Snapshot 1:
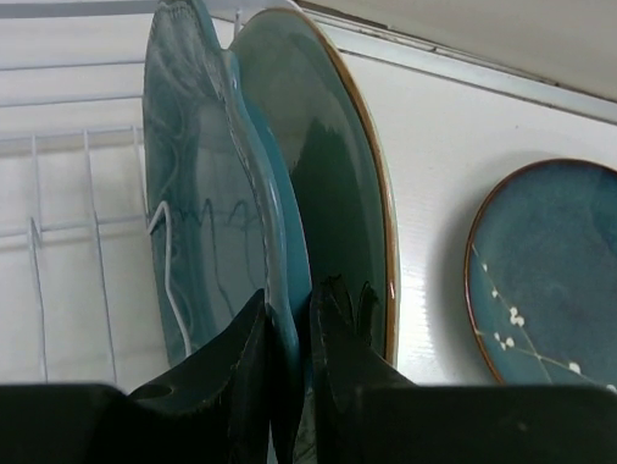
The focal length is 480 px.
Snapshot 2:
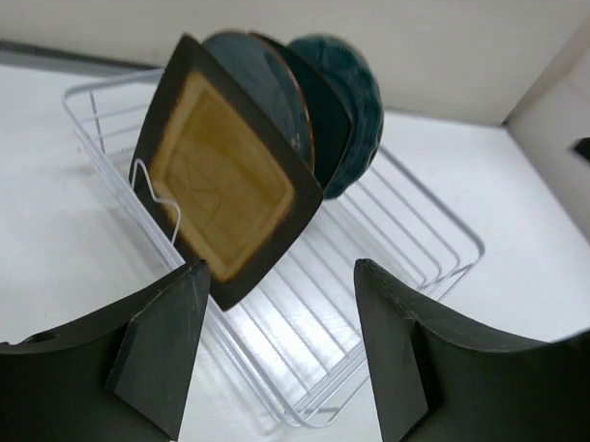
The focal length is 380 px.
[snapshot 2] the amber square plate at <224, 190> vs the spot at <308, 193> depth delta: 2.0 inches.
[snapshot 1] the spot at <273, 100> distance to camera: 7.2 inches.
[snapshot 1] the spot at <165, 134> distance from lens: 9.1 inches.
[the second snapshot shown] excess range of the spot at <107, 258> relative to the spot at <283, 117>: 2.4 inches.
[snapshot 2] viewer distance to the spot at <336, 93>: 13.7 inches.
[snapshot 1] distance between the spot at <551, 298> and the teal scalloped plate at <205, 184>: 10.9 inches.
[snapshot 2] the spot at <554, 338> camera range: 21.3 inches.
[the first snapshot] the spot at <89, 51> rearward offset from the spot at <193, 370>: 10.3 inches.
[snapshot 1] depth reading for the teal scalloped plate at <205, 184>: 8.5 inches.
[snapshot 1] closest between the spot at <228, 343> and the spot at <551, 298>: The spot at <228, 343>.
